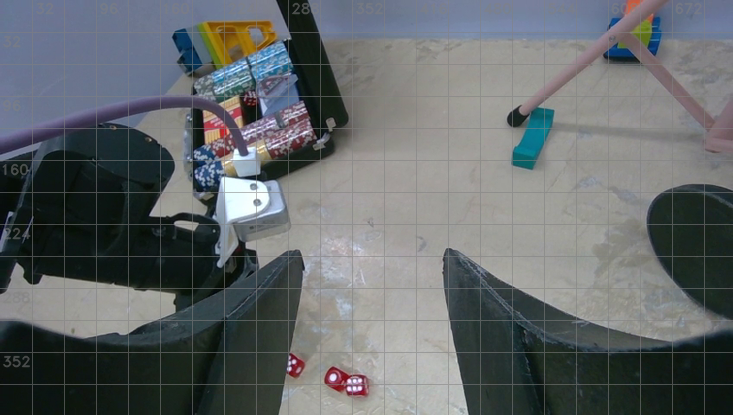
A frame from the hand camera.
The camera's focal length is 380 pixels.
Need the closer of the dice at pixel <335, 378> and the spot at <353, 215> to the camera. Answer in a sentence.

Of the dice at pixel <335, 378> and the spot at <353, 215>, the camera is closer to the dice at pixel <335, 378>.

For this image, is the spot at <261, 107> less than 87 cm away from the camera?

yes

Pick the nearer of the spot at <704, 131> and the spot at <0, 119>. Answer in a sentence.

Between the spot at <704, 131> and the spot at <0, 119>, the one more in the foreground is the spot at <704, 131>.

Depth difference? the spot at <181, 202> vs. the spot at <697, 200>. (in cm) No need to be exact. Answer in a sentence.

The extra depth of the spot at <181, 202> over the spot at <697, 200> is 30 cm.

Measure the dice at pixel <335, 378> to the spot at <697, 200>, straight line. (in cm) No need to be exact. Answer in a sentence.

The spot at <697, 200> lies at a distance from the dice at pixel <335, 378> of about 33 cm.

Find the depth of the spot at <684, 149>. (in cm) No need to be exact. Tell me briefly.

The depth of the spot at <684, 149> is 40 cm.

